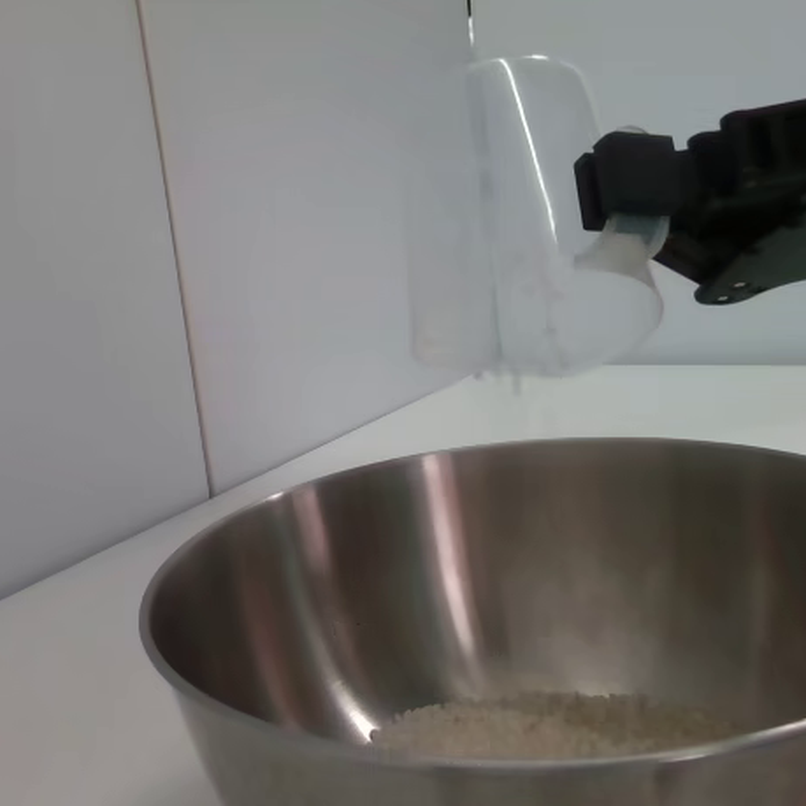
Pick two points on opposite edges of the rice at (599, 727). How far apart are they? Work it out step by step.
Actual size ≈ 11.6 cm
Edges: (383, 727), (740, 727)
Size in the image = 740 - 383 = 357 px
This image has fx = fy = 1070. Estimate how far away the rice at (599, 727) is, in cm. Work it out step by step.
Distance = focal length * actual size / size in the image = 1070 * 11.6 / 357 = 34.8 cm
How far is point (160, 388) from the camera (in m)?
0.66
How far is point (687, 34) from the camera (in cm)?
81.6
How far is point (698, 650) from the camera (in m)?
0.36
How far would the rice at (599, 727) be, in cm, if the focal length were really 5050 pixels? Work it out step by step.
Distance = focal length * actual size / size in the image = 5050 * 11.6 / 357 = 164.1 cm
